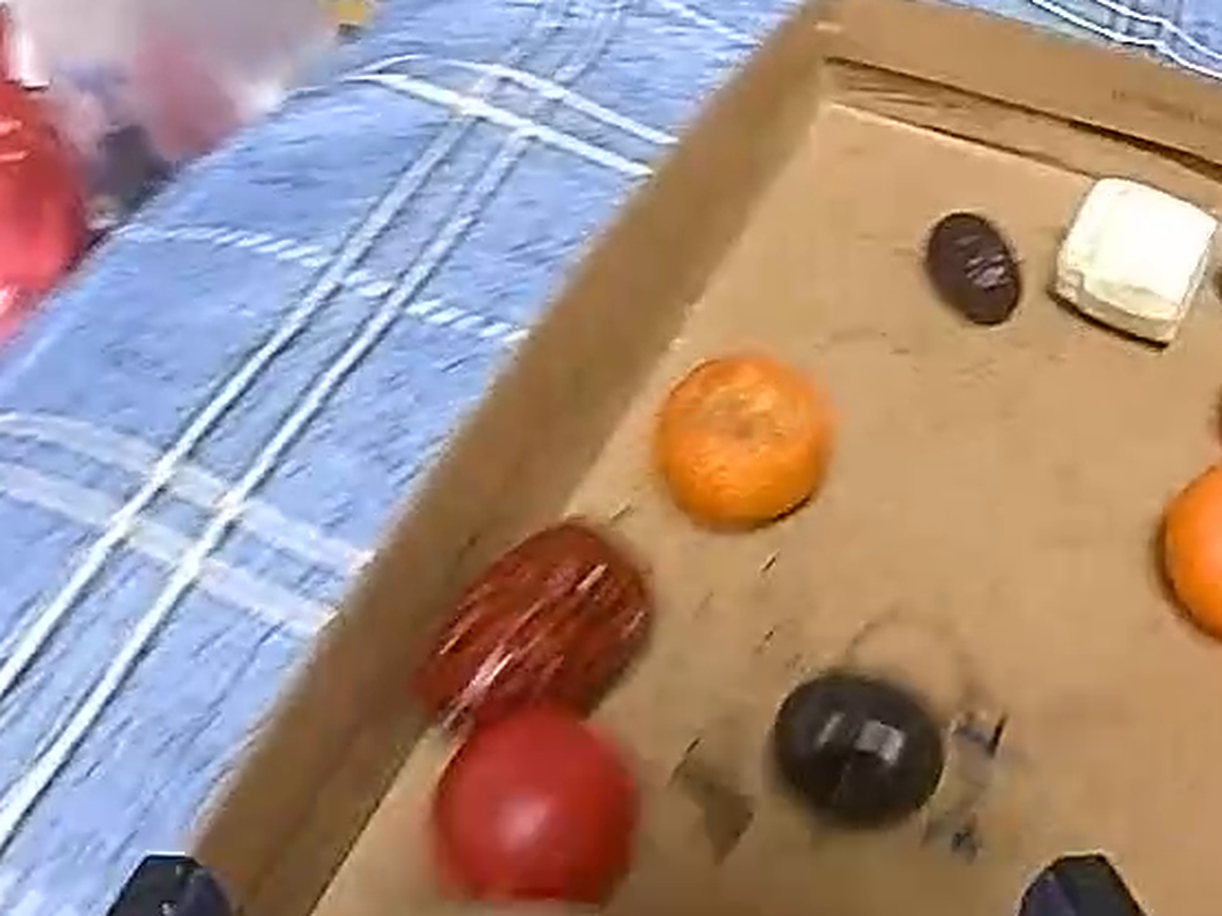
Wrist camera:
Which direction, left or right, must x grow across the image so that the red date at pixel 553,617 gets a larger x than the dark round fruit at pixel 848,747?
left
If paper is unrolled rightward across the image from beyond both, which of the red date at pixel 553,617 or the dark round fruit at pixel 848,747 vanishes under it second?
the dark round fruit
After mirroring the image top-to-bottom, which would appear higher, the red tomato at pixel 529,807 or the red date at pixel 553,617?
the red tomato
